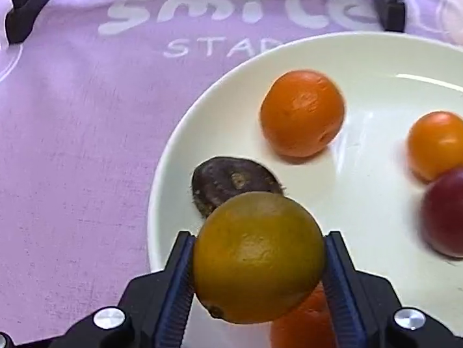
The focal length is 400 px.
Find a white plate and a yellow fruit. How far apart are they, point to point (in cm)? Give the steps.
White plate: pixel (359, 188), depth ≈ 20.2 cm
Yellow fruit: pixel (257, 258), depth ≈ 10.0 cm
Offset across the image ≈ 5.3 cm
Depth offset = 20.2 − 10.0 = 10.2 cm
Straight-line distance = √(offset across the image² + depth offset²) = √(5.3² + 10.2²) = 11.5 cm
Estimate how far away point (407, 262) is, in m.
0.17
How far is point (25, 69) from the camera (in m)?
0.27
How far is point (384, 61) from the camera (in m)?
0.25
